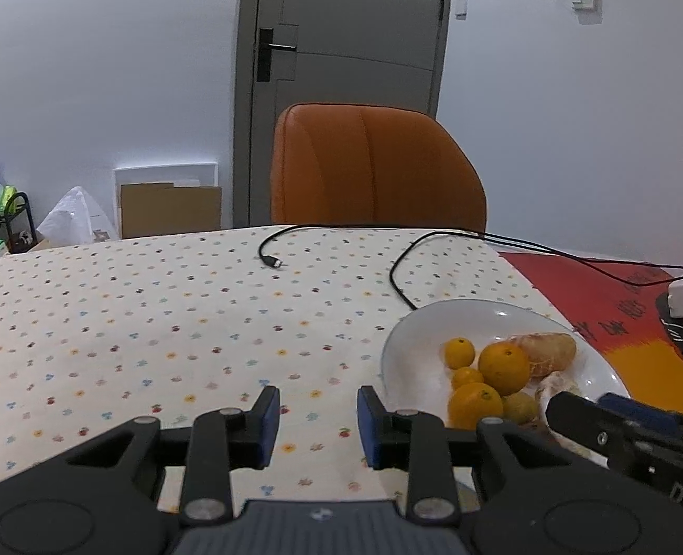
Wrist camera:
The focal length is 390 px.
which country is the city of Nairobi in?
Nairobi is in Kenya.
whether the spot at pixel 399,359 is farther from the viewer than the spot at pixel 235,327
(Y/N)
N.
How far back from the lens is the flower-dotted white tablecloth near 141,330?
30.4 centimetres.
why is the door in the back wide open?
It isn't, the door is closed.
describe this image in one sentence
A robot gripper reaches over a table with a patterned cloth, where a plate of food sits near some cables.
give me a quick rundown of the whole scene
A black gripper is in the foreground over a table covered with a light patterned cloth, with a dish of fruit on the right and black cables near the far edge. Behind the table there's a chair in front of a closed door. A cardboard box and a plastic bag are off to the left by the wall.
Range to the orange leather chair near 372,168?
70.3 centimetres.
